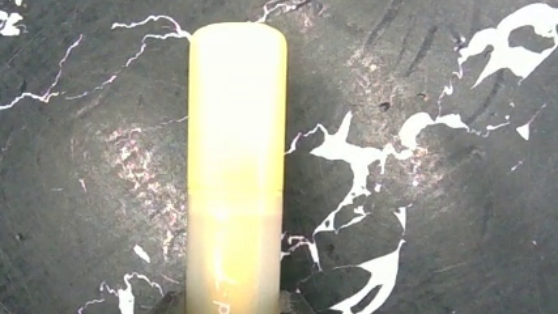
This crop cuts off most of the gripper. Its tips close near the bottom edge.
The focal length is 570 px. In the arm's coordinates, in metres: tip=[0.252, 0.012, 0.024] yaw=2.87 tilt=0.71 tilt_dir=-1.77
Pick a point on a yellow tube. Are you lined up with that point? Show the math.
Yellow tube: pixel (238, 49)
Spot straight below the gripper: (231, 304)
Gap right in the image ≈ 0.003 m
Gap up in the image ≈ 0.063 m
Image right, in the arm's axes = (cos(yaw), sin(yaw)) = (cos(2.87), sin(2.87)) = (-0.963, 0.268)
Image up, in the arm's axes = (-sin(yaw), cos(yaw)) = (-0.268, -0.963)
Move = gap right × image right + gap up × image up = 0.003 × (-0.963, 0.268) + 0.063 × (-0.268, -0.963) = (-0.020, -0.060) m
Target = tip + move = (0.252, 0.012) + (-0.020, -0.060) = (0.232, -0.048) m
Length of the move = √((-0.020)² + (-0.060)²) = 0.063 m
Lined up (within 0.02 m)? 0.063 ≥ 0.02, so no
